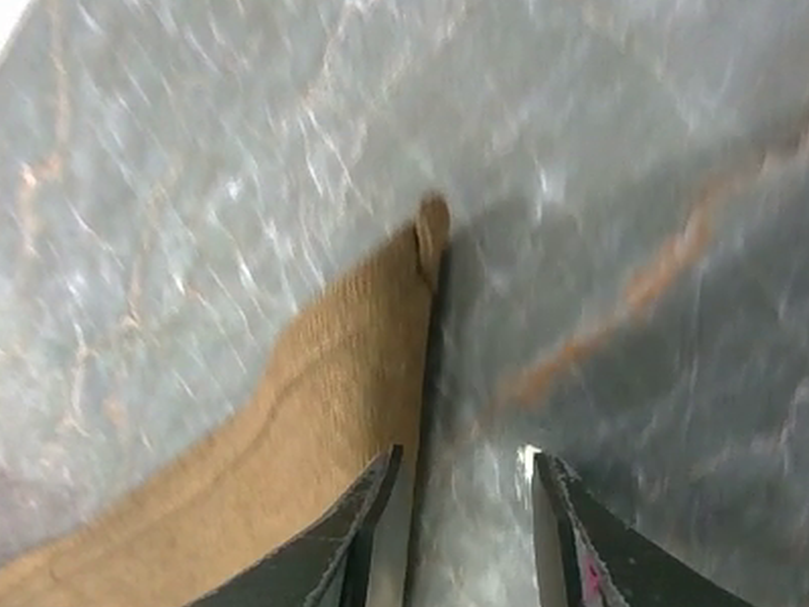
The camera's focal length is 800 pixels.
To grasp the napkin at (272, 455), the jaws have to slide left.
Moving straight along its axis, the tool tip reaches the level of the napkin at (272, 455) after 3 cm.
